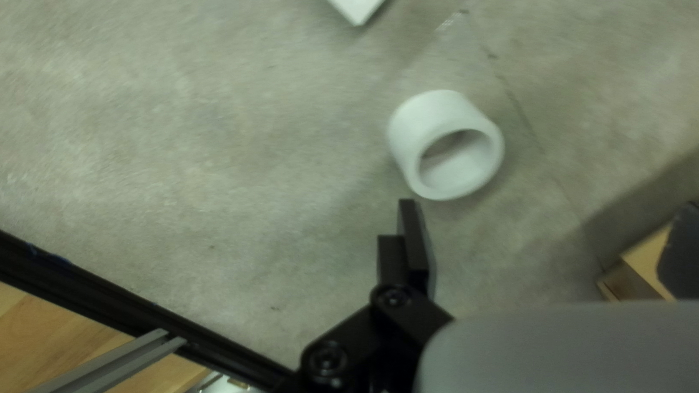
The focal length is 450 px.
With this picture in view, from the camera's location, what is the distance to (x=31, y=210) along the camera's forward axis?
281 millimetres

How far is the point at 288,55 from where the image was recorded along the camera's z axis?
0.860 feet

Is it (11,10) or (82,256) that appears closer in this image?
(11,10)

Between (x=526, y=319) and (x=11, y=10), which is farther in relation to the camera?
(x=11, y=10)

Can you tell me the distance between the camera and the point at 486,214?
0.378 metres

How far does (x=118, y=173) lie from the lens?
0.280 metres

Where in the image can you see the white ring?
[417, 134]

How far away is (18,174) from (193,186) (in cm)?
9.6

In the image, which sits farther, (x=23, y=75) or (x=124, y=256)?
(x=124, y=256)

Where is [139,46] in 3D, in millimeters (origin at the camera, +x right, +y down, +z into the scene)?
(-111, -80, 241)

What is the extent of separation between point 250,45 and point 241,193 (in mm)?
101

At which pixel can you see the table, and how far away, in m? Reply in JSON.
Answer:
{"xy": [169, 143], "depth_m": 0.276}

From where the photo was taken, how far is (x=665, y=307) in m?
0.079

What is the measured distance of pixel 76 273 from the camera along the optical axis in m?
0.308

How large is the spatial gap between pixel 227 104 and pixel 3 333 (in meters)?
0.247

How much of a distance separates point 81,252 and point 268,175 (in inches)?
5.37

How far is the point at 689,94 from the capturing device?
35.5 cm

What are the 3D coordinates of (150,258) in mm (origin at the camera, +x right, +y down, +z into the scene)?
(-142, 44, 323)

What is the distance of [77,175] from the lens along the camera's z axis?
0.900 ft
